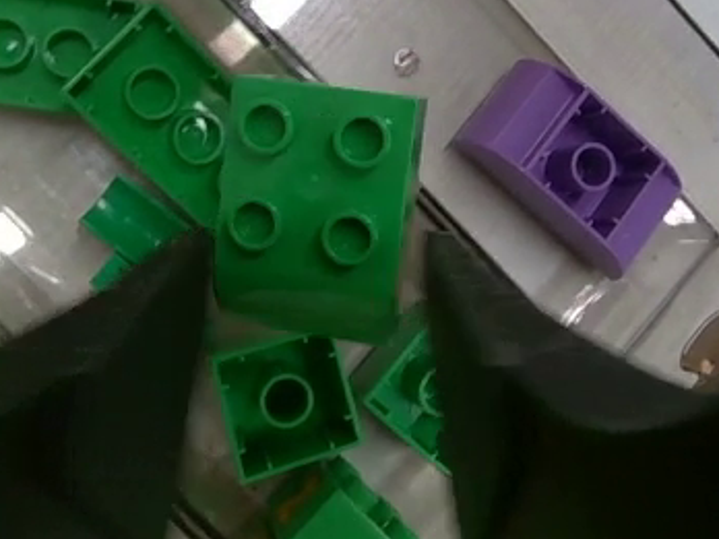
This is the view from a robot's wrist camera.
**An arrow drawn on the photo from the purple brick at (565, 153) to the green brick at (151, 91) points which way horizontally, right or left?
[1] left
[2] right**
[1]

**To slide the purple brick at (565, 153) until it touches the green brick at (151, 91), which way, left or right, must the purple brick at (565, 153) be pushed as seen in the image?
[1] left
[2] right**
[1]

